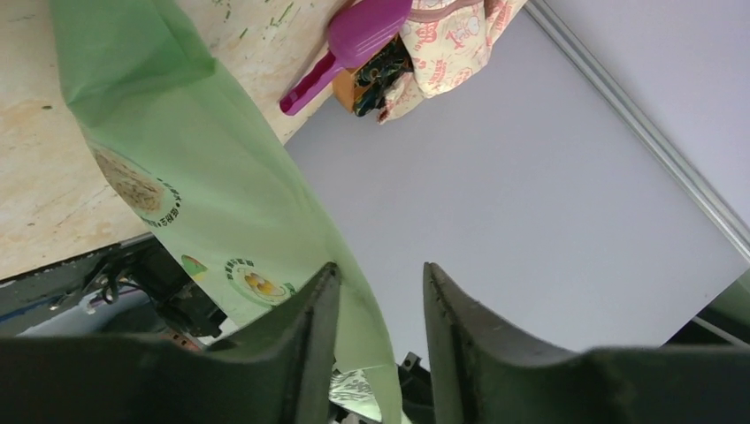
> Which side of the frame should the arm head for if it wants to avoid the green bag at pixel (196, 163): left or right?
right
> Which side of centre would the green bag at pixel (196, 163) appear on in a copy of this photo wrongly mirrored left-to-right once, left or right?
right
